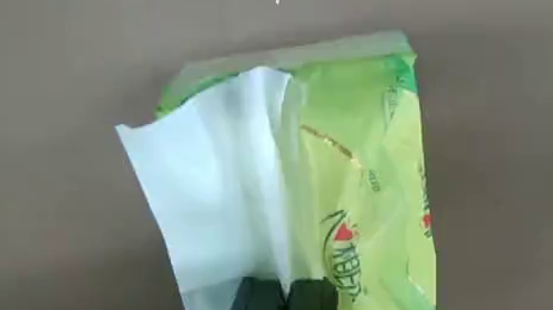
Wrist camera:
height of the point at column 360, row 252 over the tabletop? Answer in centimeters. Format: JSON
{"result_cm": 6.7}

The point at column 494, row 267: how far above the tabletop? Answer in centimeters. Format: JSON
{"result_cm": 0.0}

